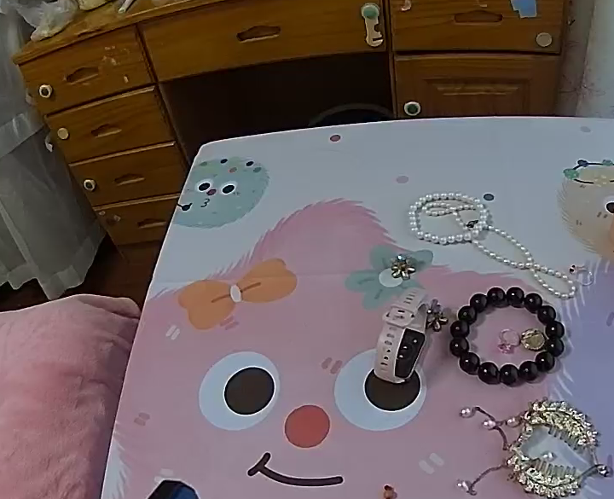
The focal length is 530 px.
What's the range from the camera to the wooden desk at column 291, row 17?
943 mm
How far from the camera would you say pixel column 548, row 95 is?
972 mm
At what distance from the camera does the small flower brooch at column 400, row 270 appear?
448 mm
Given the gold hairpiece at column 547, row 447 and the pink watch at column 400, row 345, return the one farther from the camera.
the pink watch
